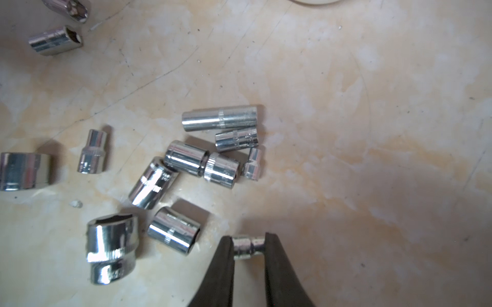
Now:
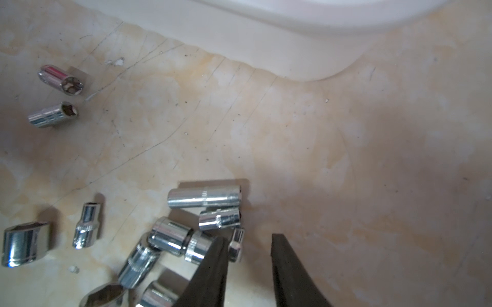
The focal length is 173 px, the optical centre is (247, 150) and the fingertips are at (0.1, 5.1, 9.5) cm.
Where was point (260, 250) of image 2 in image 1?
[276, 174]
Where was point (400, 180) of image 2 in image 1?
[411, 101]
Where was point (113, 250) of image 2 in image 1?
[120, 181]
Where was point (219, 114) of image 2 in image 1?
[233, 41]
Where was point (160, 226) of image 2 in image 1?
[175, 147]
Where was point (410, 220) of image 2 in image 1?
[422, 139]
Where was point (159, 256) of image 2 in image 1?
[174, 178]
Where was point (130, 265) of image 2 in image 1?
[143, 183]
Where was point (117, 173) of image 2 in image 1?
[125, 102]
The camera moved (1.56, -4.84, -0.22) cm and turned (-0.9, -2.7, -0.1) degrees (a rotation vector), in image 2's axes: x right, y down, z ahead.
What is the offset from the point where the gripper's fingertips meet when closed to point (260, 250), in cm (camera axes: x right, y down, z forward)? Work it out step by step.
Match in image 1: (276, 174)
Lens distortion: small
Without the rotation = (276, 174) rotated by (0.9, 2.7, 0.1) degrees = (284, 171)
Disparity in y = 171 - 250 = -79 px
Pixels from centre = 171 - 150 = 21 px
Depth = (focal length × move down - pixels from centre × move ahead) / disparity = (173 × (-4.84) - 21 × (-0.22)) / (-79) = (-837.32 - (-4.62)) / (-79) = -832.7 / (-79) = 10.5 cm
Right of the camera ≈ 0.8 cm
Down from the camera ≈ 5.6 cm
Offset = (right, down, depth) - fingertips = (0.8, 5.6, 10.5) - (0.1, 5.1, 9.5) = (0.7, 0.5, 1.0) cm
If I closed now, would that point be between the fingertips? maybe
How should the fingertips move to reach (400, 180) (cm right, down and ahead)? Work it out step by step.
Match in image 1: (411, 101)
Lens distortion: small
Without the rotation = (411, 101) rotated by (0.9, 2.7, 0.1) degrees = (428, 96)
Disparity in y = 96 - 180 = -84 px
Pixels from centre = 96 - 150 = -54 px
Depth = (focal length × move down - pixels from centre × move ahead) / disparity = (173 × (-4.84) - (-54) × (-0.22)) / (-84) = (-837.32 - 11.88) / (-84) = -849.2 / (-84) = 10.1 cm
Right of the camera ≈ 9.0 cm
Down from the camera ≈ 1.6 cm
Offset = (right, down, depth) - fingertips = (9.0, 1.6, 10.1) - (0.1, 5.1, 9.5) = (8.9, -3.5, 0.6) cm
If I closed now, would that point be between the fingertips? no
